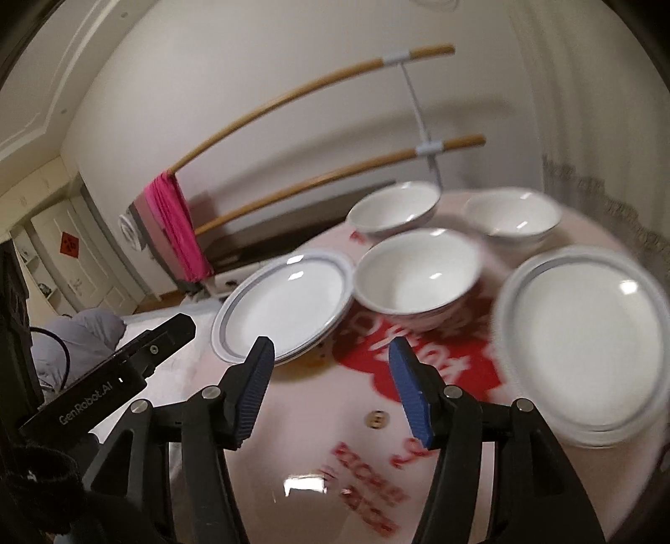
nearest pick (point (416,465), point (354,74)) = Point (416,465).
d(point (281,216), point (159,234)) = 0.96 m.
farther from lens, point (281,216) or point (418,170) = Point (281,216).
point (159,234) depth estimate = 1.62 m.
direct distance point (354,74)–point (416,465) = 1.27 m.
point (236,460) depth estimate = 0.19 m.
